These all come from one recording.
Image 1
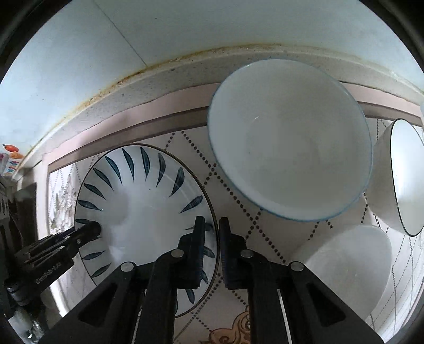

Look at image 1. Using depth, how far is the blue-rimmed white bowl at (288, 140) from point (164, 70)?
Best guess: 13.4cm.
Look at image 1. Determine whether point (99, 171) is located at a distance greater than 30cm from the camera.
no
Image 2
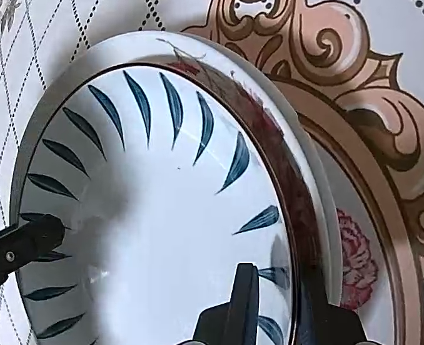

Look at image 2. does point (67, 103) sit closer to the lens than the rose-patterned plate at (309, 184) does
no
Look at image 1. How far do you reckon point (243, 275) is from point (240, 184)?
Straight line: 4.5cm.
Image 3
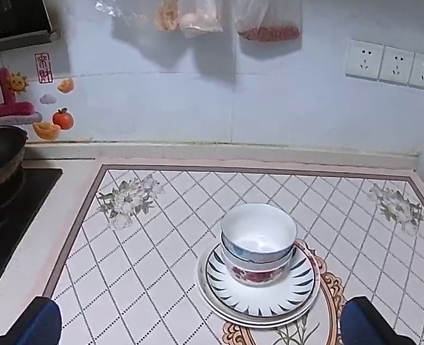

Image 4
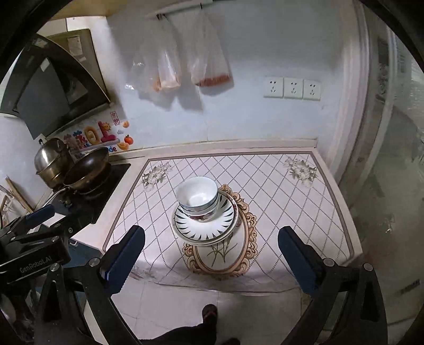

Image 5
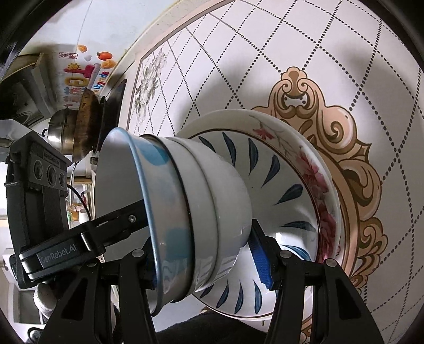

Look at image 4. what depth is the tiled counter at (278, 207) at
Somewhere near 49.6cm.
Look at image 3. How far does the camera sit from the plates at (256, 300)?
It's about 49.6cm away.
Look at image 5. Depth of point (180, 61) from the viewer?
It's about 22.4cm away.
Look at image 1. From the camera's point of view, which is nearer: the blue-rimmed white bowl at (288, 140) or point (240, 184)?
Closer: point (240, 184)
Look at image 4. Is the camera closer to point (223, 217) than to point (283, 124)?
yes
